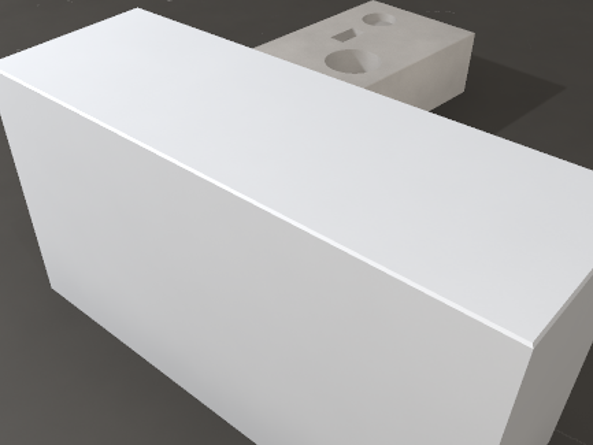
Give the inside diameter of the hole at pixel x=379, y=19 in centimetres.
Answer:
2.5 centimeters
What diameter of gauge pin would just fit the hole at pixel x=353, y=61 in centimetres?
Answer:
3.6 centimeters
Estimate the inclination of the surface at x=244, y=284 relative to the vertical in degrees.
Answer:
0 deg
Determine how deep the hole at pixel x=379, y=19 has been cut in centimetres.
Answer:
0.6 centimeters
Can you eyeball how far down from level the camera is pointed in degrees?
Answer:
37 deg
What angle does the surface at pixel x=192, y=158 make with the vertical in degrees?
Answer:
90 deg
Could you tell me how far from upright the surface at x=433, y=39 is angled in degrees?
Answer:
90 deg
